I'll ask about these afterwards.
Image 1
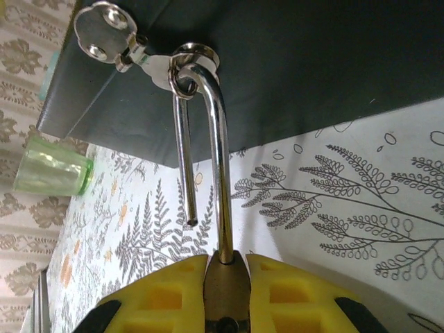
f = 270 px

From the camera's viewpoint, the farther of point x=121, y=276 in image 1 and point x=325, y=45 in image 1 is point x=121, y=276 in image 1.
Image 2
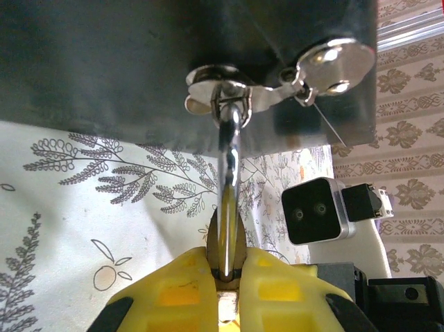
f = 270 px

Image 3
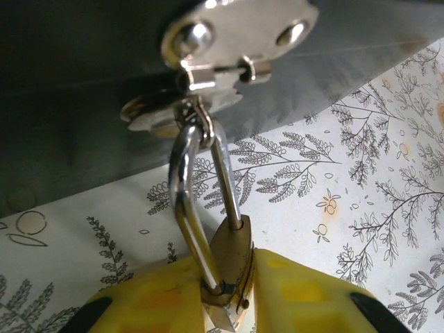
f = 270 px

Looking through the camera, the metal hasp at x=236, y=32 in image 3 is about 3.1 cm away.
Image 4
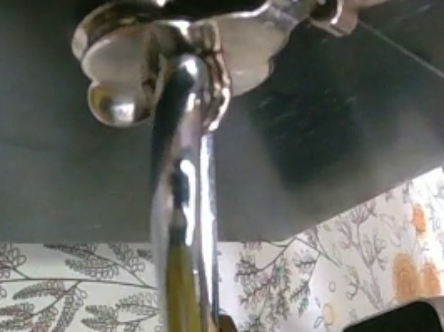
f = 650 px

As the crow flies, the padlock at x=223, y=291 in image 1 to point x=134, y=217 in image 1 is 17.2 cm.
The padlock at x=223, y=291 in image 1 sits 7.5 cm from the camera.
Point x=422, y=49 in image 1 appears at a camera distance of 6.2 cm.
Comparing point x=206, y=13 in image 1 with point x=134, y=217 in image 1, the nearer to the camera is point x=206, y=13 in image 1.
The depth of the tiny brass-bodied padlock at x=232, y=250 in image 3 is 8.4 cm.
